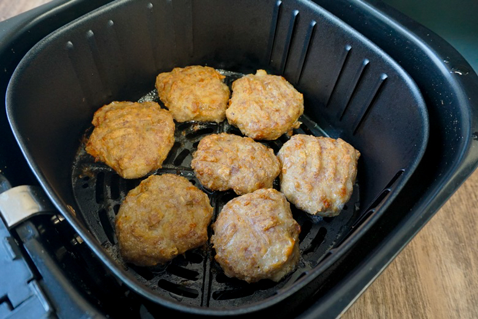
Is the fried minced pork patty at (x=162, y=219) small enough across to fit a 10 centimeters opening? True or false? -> true
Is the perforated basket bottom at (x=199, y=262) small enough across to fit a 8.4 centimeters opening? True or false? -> false
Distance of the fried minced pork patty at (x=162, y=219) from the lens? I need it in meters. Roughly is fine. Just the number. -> 0.32
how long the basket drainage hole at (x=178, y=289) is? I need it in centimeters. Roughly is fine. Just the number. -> 3
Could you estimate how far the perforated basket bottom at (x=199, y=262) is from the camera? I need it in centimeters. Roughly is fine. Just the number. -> 33
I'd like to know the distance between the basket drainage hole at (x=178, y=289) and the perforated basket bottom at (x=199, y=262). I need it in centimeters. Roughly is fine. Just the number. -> 2
